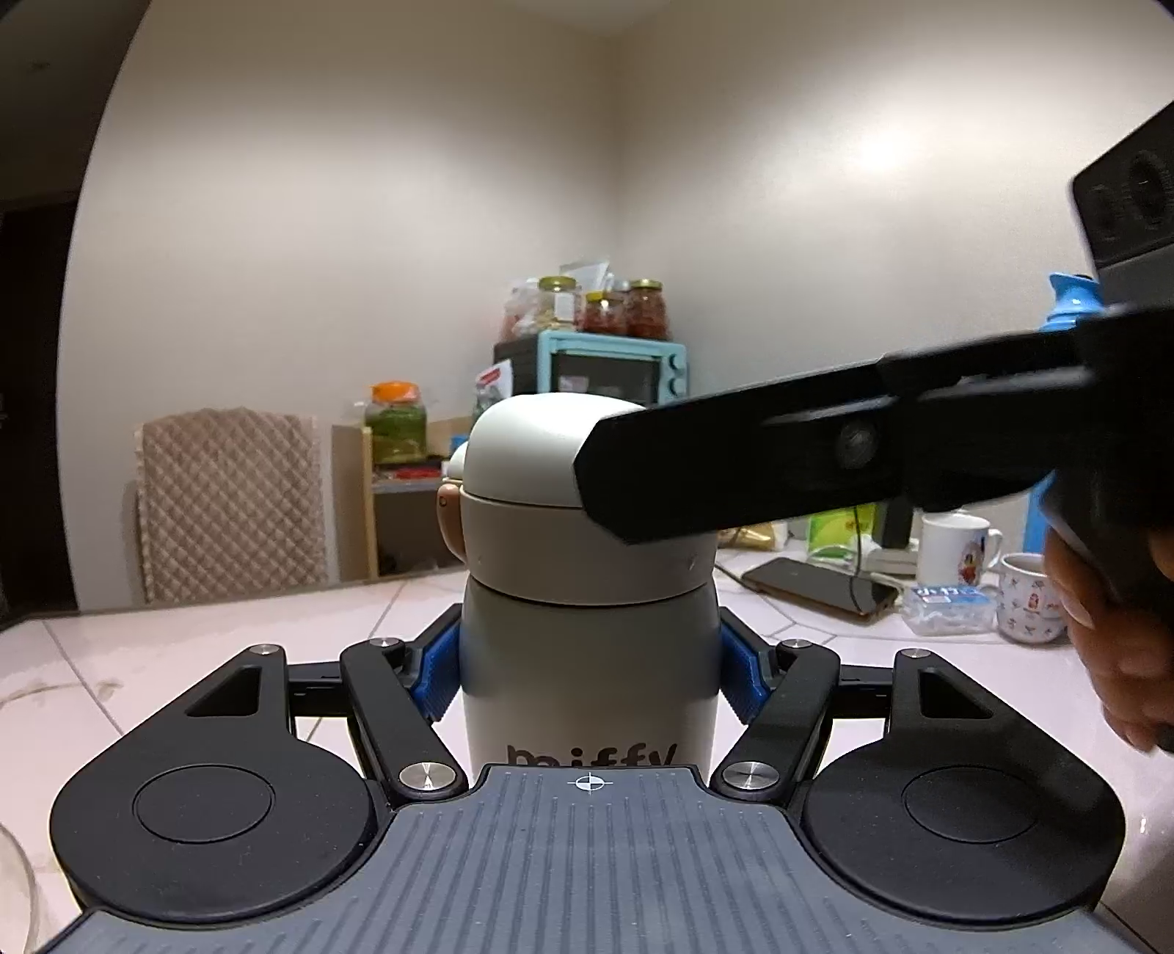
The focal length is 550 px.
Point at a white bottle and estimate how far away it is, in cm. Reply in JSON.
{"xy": [588, 637], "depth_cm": 9.9}
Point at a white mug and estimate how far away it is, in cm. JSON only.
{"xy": [1029, 597], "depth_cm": 36.0}
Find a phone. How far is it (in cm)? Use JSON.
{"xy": [862, 597], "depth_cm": 49.2}
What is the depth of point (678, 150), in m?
1.422
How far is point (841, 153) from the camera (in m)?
1.023
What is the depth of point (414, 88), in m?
1.220
